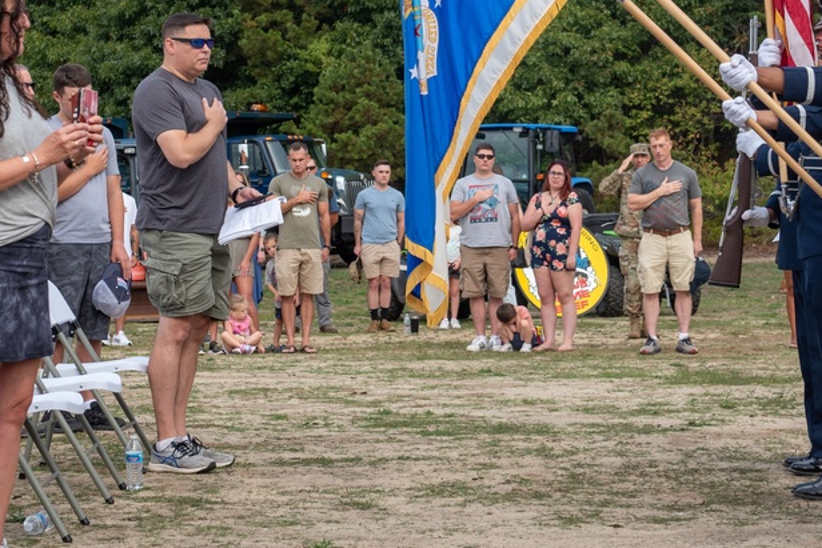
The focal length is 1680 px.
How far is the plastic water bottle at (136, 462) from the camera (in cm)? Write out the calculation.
Opposite edges: (135, 433), (135, 492)
True size ≈ 27.0 cm
Apparent size = 492 - 433 = 59 px
Depth = focal length * true size / apparent size = 1680 * 27.0 / 59 = 768.8 cm
